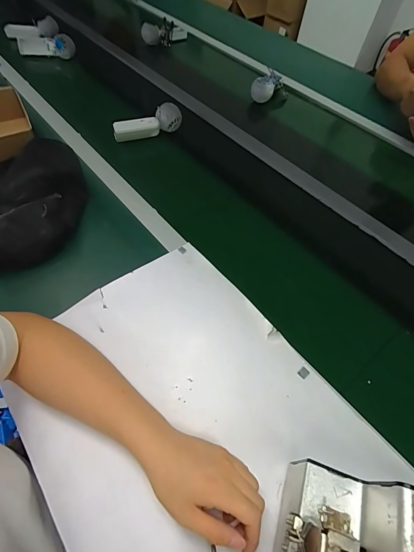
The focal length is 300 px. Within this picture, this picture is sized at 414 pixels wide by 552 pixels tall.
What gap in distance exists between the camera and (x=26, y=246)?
1.753ft

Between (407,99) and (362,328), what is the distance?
59.1cm

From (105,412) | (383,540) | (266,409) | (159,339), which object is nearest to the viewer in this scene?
(383,540)

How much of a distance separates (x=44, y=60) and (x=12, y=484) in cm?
145.1

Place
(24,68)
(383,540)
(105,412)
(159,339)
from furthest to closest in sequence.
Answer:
(24,68) > (159,339) > (105,412) > (383,540)

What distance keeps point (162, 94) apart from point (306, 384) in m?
1.067

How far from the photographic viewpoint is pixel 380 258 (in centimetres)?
60.8

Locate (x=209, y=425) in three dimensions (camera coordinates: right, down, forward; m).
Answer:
(0.003, 0.188, 0.385)

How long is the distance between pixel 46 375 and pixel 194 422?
0.192 m

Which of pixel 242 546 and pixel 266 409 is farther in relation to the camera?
pixel 266 409

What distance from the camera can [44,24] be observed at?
1.235 metres

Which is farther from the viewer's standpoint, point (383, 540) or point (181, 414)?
point (181, 414)

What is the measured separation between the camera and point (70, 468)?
36.8 centimetres

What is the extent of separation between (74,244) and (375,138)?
836 millimetres

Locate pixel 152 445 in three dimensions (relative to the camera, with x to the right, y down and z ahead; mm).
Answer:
(-59, 184, 333)

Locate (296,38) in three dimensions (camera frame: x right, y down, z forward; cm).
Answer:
(65.3, -172.7, 217.6)

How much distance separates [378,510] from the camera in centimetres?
27.3

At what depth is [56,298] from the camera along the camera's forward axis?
1.775 ft

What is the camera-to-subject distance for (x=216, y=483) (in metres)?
0.305

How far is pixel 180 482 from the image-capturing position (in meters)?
0.307

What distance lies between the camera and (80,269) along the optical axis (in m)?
0.549

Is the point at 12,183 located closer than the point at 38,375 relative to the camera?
No

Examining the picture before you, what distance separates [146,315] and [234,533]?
0.924 ft
